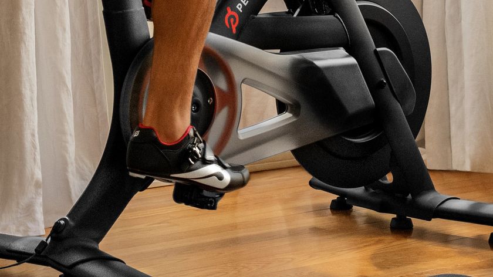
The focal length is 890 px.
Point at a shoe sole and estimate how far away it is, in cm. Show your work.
Pixel: (182, 181)
Edge pixels: (128, 173), (246, 185)
Span in pixels = √((246 - 128)² + (185 - 173)²) = 119 px
Real span ≈ 25.0 cm
Distance = focal length × real span / span in pixels = 890 × 25.0 / 119 = 187.0 cm
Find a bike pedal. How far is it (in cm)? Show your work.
Pixel: (196, 196)
Edge pixels: (173, 192), (218, 201)
Span in pixels = √((218 - 173)² + (201 - 192)²) = 46 px
Real span ≈ 10.2 cm
Distance = focal length × real span / span in pixels = 890 × 10.2 / 46 = 197.3 cm
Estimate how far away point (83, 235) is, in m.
1.996
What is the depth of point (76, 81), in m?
2.815
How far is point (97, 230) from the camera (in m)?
2.020
